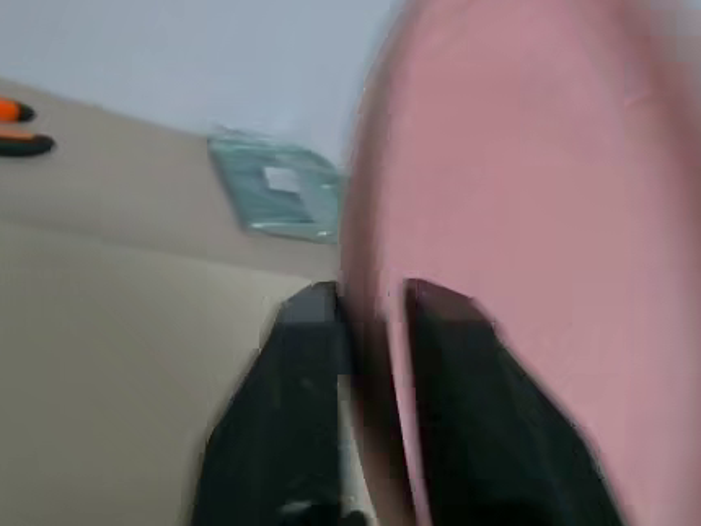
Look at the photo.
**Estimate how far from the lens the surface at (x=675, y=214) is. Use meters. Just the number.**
0.22

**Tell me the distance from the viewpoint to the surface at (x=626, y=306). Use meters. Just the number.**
0.20

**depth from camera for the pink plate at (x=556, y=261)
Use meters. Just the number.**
0.17

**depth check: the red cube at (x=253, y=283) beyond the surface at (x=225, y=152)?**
no red cube in this image

